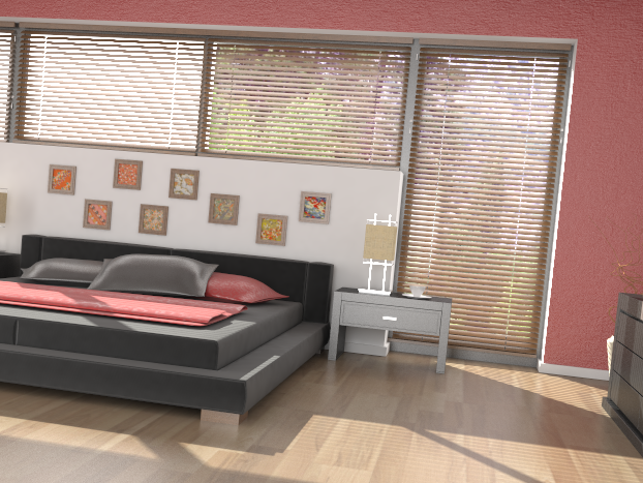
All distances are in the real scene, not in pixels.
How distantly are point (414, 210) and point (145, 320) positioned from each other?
104 inches

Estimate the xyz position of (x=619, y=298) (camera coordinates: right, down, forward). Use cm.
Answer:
(153, 30, 486)

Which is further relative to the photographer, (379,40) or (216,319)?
(379,40)

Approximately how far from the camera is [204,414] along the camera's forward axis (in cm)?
367

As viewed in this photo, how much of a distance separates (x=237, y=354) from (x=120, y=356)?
0.55 metres

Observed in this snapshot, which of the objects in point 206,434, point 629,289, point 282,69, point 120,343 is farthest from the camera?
point 282,69

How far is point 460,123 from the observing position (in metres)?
6.24

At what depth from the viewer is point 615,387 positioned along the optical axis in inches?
185

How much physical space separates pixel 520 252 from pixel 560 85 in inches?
43.8

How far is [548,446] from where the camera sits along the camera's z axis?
12.6 ft

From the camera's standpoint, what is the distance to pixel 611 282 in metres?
5.88

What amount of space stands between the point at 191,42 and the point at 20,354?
10.8 ft

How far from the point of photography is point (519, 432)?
13.3 ft

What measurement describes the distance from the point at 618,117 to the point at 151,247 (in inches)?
121

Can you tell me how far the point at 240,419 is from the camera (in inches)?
145

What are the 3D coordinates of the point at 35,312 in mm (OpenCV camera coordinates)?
(-1316, 328, 4127)

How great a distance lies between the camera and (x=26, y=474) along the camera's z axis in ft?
8.93

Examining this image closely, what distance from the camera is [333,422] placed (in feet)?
12.7

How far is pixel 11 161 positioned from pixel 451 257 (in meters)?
3.13

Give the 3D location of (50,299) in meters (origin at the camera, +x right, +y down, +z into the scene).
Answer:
(-1.30, 0.28, 4.31)

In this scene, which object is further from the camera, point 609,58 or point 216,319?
point 609,58

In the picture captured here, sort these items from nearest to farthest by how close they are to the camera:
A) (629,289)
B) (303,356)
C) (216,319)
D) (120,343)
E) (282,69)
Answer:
(120,343) < (216,319) < (303,356) < (629,289) < (282,69)
